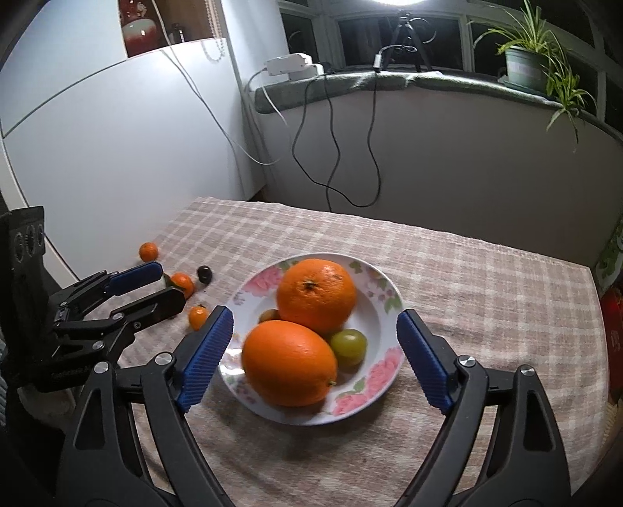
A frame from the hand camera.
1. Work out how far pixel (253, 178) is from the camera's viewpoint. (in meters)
0.733 m.
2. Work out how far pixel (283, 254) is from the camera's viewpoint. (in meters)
0.328 m.
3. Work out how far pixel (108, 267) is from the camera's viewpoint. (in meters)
0.364 m.
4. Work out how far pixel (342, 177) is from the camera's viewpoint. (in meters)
0.626 m.
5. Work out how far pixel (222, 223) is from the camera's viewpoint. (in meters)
0.415 m.
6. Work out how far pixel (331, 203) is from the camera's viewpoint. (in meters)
0.693 m.
